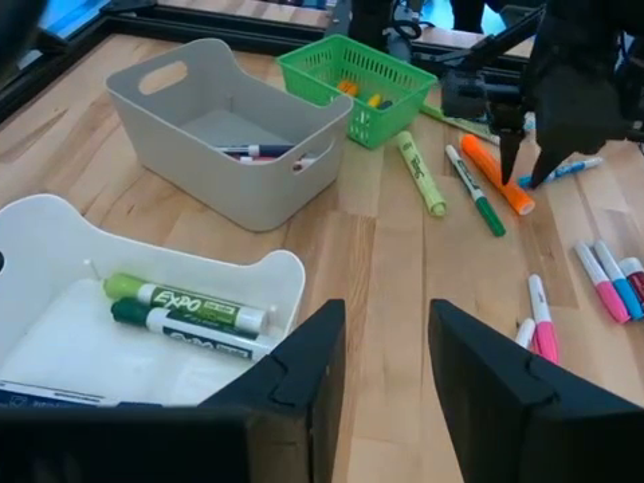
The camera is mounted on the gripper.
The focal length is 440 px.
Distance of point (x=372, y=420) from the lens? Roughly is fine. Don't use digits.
Eleven inches.
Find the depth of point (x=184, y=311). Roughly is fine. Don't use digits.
Twelve inches.
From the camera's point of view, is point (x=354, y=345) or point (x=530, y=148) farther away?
Point (x=530, y=148).
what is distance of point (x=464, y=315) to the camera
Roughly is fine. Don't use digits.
Four inches.
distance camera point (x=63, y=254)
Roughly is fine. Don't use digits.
Thirteen inches.
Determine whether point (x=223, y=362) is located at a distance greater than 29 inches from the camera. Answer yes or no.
No.
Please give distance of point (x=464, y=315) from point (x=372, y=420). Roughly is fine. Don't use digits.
Eight inches.
